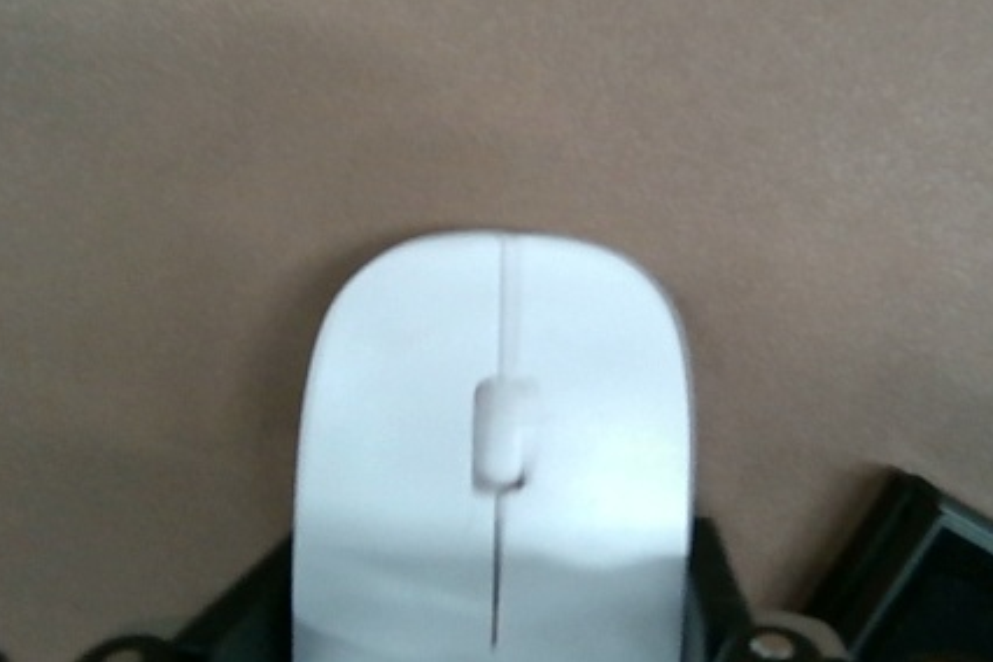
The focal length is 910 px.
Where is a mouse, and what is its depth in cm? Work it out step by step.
Location: (495, 441)
Endpoints: (294, 523), (688, 523)
Apparent span = 688 − 294 = 394 px
True span ≈ 5.0 cm
Depth = focal length × true span / apparent span = 910 × 5.0 / 394 = 11.5 cm
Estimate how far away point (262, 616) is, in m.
0.125
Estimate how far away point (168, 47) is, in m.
0.130
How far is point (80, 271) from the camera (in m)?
0.133
